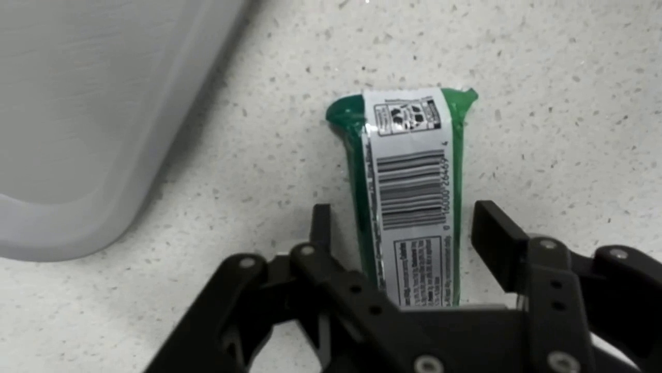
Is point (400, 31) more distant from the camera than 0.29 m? No
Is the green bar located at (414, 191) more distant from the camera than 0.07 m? Yes
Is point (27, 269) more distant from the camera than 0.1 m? Yes
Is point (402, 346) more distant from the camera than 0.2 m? No
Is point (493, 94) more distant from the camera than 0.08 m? Yes
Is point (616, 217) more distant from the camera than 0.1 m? Yes
